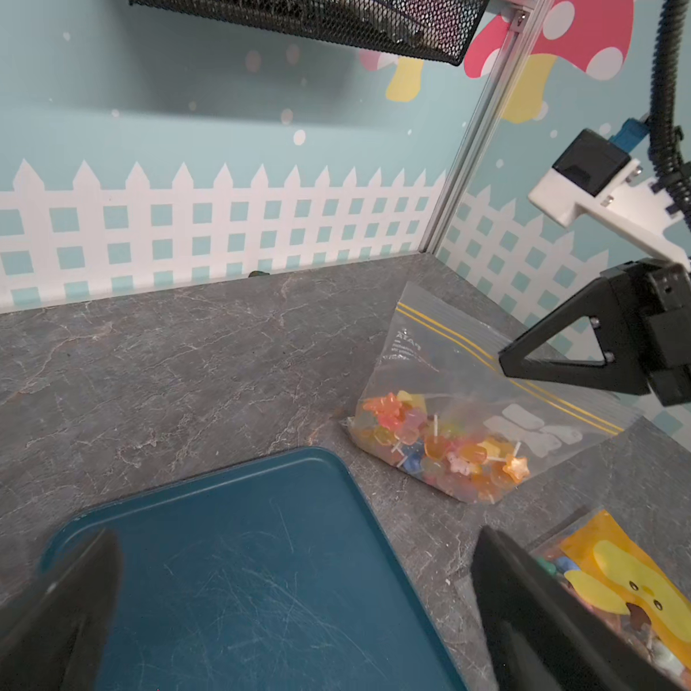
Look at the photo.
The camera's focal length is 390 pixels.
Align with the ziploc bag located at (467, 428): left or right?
Right
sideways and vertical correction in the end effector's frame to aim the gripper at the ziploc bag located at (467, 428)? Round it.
Right 6 in, then down 5 in
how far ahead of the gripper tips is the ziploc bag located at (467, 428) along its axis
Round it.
8 in
